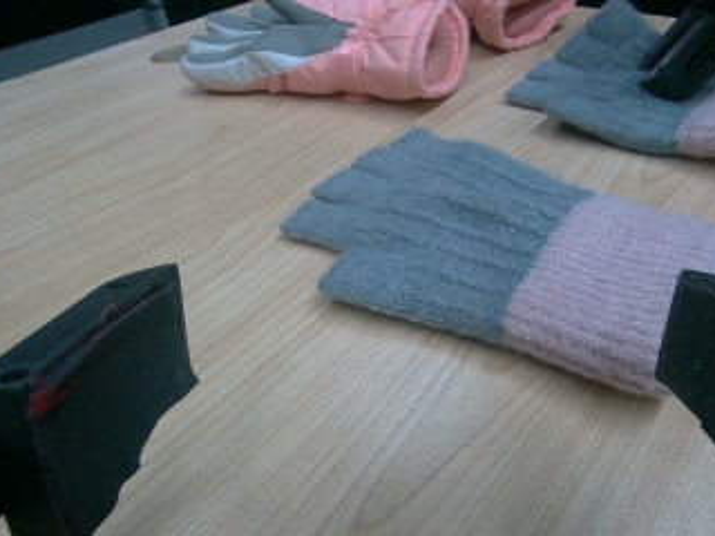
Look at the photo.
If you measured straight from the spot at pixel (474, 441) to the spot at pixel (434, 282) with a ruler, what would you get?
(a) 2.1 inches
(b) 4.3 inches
(a)
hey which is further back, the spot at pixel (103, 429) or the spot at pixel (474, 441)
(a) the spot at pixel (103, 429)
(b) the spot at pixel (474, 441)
(b)
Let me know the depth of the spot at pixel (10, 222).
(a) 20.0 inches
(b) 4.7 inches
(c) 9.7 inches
(c)
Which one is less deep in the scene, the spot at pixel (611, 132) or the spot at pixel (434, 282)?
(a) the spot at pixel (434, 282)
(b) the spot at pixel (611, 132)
(a)
